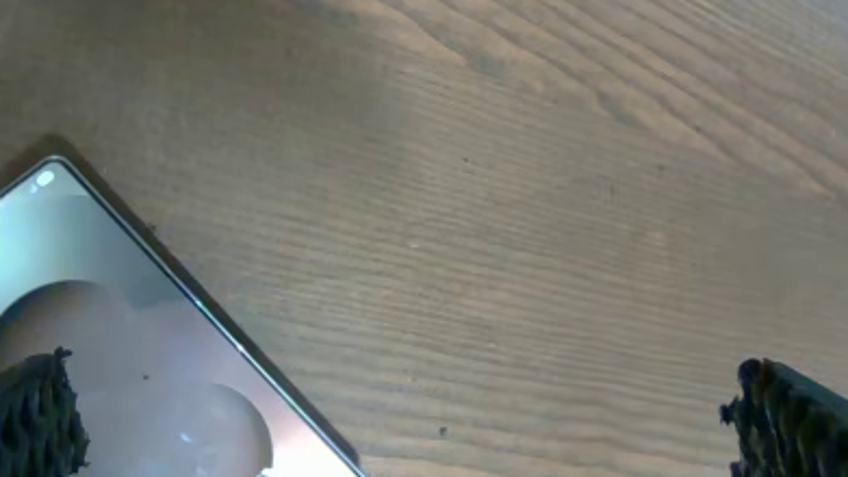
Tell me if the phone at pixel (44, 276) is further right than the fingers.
No.
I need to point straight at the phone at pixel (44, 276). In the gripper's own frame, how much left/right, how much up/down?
0.117 m to the left; 0.058 m down.
